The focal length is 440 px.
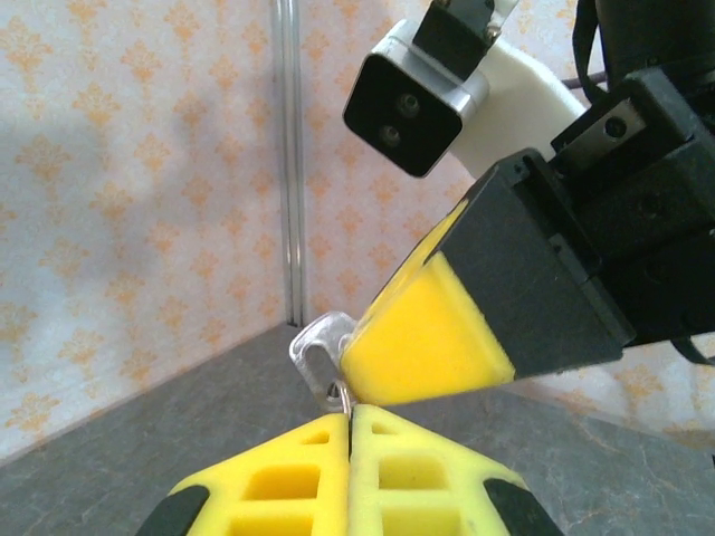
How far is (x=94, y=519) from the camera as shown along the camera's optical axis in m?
0.441

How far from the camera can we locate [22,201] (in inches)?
20.11

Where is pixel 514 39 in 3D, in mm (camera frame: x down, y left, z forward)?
(-321, -227, 609)

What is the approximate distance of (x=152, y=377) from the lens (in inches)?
27.00

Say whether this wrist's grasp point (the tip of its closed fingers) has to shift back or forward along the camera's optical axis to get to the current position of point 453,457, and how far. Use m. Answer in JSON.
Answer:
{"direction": "back", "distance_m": 0.024}

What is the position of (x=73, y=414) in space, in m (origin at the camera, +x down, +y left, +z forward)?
(0.198, 0.379, 0.591)

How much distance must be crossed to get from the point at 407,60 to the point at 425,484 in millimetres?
126

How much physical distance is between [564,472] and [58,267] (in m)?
0.666

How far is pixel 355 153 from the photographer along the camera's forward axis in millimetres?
792

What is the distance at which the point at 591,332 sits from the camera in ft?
0.362

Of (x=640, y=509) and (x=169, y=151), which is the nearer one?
(x=640, y=509)

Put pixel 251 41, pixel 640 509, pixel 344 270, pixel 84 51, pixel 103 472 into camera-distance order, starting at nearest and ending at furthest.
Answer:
1. pixel 640 509
2. pixel 103 472
3. pixel 84 51
4. pixel 251 41
5. pixel 344 270

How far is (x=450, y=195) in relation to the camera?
2.353 ft

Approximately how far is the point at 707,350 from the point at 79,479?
79.3 centimetres

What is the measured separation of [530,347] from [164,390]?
66.9cm

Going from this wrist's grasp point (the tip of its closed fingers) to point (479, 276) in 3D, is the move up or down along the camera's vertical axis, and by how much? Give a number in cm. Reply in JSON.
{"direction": "up", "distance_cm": 3.3}

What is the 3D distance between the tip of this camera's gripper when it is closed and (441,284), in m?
0.039

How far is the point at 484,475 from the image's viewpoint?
0.210 ft

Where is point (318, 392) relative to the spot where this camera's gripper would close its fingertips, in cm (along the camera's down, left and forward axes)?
(-0.3, 1.0, 1.8)

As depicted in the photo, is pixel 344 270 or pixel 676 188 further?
pixel 344 270

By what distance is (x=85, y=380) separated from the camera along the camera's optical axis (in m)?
0.603

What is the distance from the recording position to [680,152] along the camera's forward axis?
0.104 m

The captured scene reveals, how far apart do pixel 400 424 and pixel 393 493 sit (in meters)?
0.020

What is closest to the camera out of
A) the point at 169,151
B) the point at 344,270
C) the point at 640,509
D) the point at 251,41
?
the point at 640,509

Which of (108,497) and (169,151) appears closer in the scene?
(108,497)

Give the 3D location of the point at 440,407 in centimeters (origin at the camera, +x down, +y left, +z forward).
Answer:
(19.9, -12.7, 63.1)

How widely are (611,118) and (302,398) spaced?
1.961 feet
